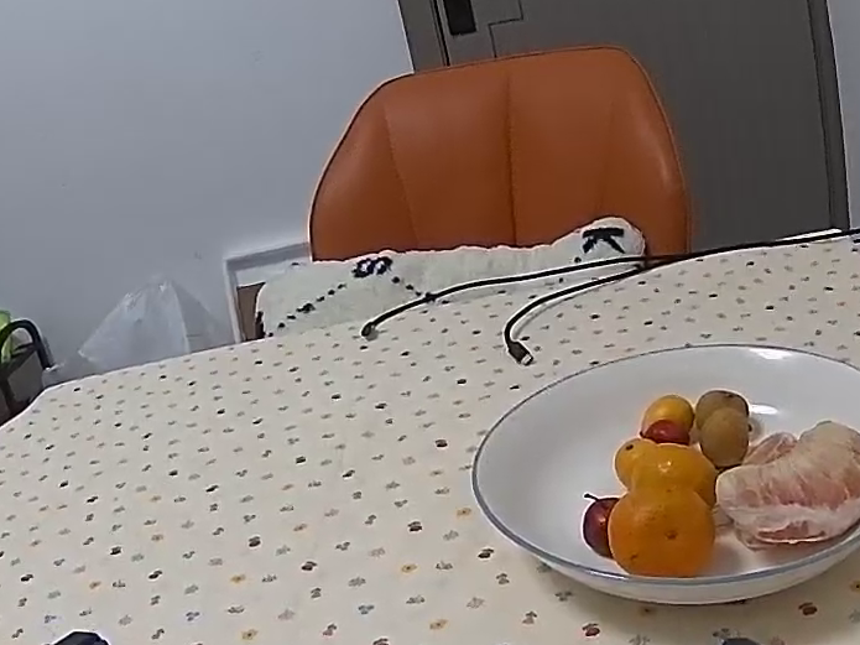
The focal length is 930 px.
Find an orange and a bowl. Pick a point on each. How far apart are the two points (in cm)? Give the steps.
Orange: at (660, 529), depth ≈ 35.3 cm
Bowl: at (536, 472), depth ≈ 44.9 cm
Offset in the image plane ≈ 4.1 cm
Depth offset = 44.9 − 35.3 = 9.6 cm
Total distance = √(offset in the image plane² + depth offset²) = √(4.1² + 9.6²) = 10.4 cm
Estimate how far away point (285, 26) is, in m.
1.80
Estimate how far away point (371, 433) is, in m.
0.57
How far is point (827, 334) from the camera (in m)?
0.56
